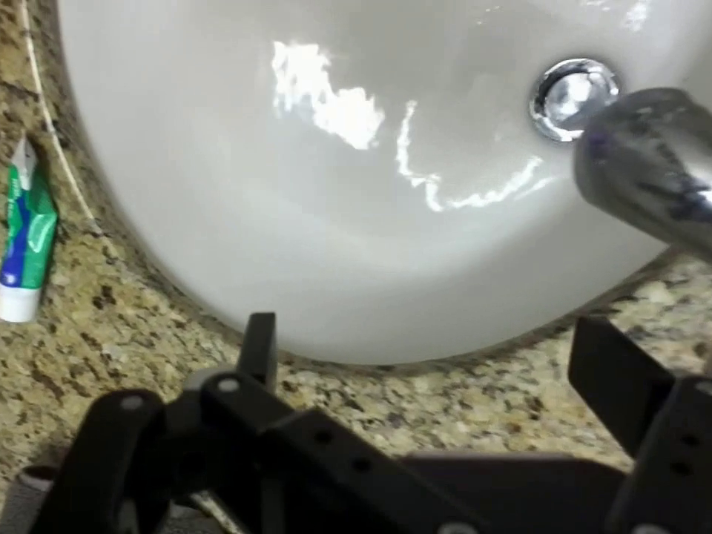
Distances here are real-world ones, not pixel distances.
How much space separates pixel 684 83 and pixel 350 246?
0.171 m

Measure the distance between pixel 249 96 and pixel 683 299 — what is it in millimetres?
232

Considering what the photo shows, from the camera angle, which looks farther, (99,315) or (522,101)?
(99,315)

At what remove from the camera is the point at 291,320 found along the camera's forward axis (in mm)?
323

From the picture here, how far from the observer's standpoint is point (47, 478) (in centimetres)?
36.4

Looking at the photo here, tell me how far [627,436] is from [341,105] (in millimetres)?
199

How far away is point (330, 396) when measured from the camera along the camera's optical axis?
326 mm

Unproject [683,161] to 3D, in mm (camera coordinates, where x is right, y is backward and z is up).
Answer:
(99, -172, 32)

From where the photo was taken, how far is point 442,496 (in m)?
0.077

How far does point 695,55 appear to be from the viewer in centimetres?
23.6

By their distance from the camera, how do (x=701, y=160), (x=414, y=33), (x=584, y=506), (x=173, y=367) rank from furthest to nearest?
(x=173, y=367) > (x=414, y=33) > (x=701, y=160) > (x=584, y=506)

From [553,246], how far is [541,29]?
4.01 inches

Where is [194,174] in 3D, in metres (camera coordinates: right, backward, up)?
(-0.091, -0.302, 0.052)

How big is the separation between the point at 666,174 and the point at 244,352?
0.456 feet

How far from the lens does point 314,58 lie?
266 mm

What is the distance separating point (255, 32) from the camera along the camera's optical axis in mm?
262

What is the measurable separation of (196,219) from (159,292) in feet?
0.170

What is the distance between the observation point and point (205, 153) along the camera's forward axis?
0.296m

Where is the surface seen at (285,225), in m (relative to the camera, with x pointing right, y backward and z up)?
(-0.040, -0.309, 0.024)

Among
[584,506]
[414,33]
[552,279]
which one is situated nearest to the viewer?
[584,506]

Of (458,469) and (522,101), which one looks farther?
(522,101)

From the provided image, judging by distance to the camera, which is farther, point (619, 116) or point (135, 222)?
point (135, 222)

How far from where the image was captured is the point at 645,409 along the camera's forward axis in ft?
0.426
